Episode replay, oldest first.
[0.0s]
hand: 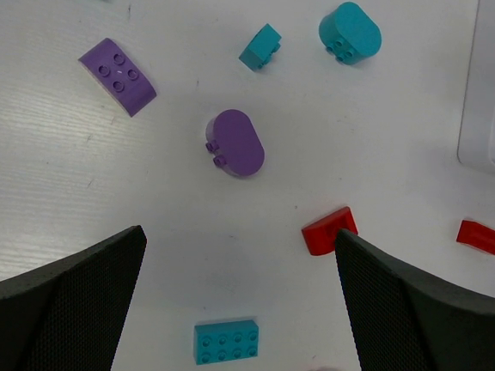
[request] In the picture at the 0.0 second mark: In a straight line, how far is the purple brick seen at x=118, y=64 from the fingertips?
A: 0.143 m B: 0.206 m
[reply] B
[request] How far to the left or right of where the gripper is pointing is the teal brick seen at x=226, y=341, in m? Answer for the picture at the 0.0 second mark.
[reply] Left by 0.018 m
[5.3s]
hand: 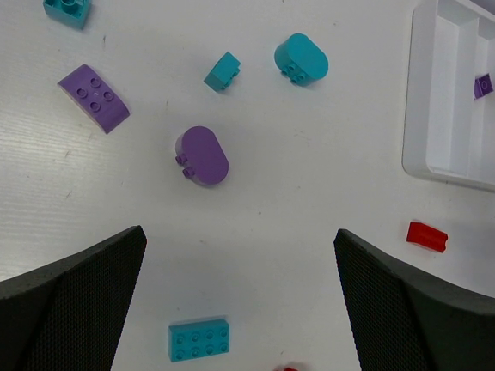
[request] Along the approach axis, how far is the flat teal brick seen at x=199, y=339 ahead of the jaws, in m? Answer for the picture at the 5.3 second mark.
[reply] 0.023 m
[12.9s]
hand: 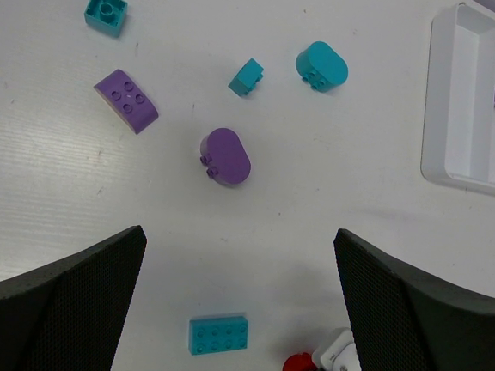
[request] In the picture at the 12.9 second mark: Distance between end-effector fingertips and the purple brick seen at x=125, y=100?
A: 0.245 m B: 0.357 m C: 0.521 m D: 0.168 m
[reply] A
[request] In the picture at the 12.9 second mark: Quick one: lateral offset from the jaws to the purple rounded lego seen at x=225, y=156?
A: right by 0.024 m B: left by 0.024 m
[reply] B
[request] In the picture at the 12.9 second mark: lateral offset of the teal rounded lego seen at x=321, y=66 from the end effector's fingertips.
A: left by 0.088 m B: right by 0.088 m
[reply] B
